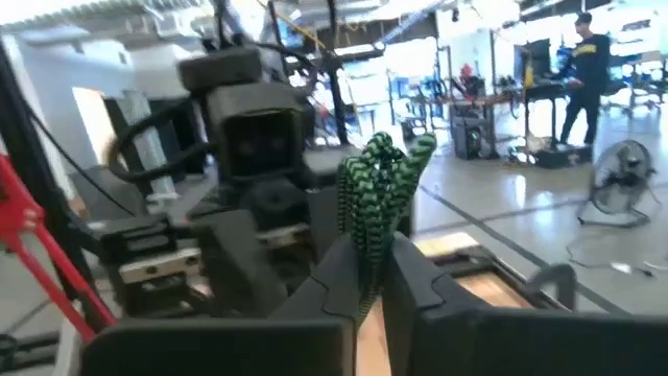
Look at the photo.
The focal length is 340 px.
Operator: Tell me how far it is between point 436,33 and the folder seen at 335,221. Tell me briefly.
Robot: No folder in view, so I can't say.
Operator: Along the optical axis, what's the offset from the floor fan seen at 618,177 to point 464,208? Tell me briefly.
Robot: The gap is 0.75 m.
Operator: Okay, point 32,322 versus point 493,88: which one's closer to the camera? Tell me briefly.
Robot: It's point 32,322.
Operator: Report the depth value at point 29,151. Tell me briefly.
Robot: I'd say 0.49 m.
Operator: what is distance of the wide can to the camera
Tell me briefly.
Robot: I don't see any wide can in this image.
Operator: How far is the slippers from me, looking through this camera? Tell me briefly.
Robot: I can't find the slippers in this picture.
